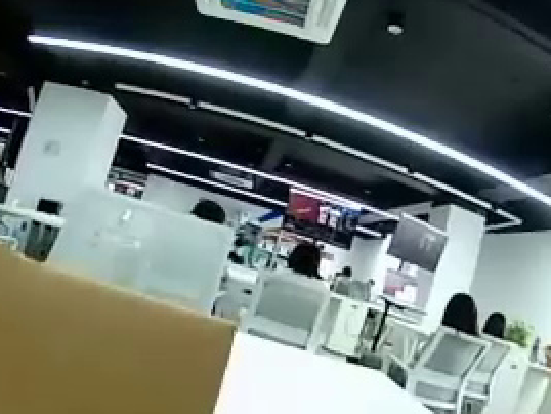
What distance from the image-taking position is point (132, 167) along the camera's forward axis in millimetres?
4375

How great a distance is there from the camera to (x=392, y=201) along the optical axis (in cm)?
504.9

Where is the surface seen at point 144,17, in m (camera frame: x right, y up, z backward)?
(-0.991, 1.584, -3.198)

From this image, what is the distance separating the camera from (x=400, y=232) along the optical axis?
3.490 m

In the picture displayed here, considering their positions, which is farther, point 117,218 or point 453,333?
point 453,333

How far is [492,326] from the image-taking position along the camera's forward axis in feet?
9.802

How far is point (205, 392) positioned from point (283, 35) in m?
3.390

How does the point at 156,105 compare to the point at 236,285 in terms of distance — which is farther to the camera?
the point at 156,105

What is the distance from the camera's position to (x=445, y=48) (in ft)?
9.238

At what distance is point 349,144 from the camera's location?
4.804 metres

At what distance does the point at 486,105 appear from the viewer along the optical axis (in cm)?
336.0

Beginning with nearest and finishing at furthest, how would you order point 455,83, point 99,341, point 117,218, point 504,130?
point 99,341 < point 117,218 < point 455,83 < point 504,130

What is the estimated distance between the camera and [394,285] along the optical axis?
11.833 feet

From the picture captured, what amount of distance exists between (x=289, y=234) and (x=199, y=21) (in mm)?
1860

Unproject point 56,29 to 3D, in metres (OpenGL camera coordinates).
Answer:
(-1.959, 1.744, -3.462)

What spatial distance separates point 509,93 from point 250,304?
2621 mm

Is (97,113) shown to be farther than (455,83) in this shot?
Yes

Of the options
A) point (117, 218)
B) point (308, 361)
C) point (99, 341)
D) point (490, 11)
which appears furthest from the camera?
point (490, 11)

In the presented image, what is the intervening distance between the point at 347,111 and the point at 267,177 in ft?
3.494

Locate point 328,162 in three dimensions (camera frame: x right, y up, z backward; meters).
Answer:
(0.612, 0.495, -4.860)

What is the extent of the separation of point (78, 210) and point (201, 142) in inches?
139.49

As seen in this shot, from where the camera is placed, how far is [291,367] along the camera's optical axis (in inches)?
31.71

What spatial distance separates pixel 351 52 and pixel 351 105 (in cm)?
91.6
